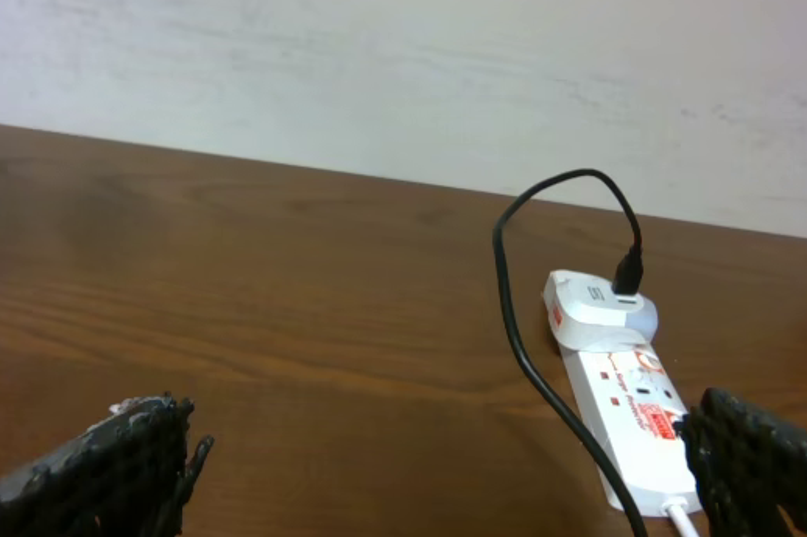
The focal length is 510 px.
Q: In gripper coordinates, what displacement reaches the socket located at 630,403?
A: Using the gripper's own axes, the move from the fingertips to the socket located at 630,403 is 12.4 cm to the right, 13.9 cm down and 17.3 cm forward.
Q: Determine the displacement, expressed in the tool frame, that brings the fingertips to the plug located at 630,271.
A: The hand-frame displacement from the fingertips to the plug located at 630,271 is 13.6 cm to the right, 8.0 cm down and 23.7 cm forward.
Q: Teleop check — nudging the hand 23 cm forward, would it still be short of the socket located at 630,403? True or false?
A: False.
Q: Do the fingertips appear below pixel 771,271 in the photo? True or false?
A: True.
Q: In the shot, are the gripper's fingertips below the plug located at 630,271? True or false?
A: True.
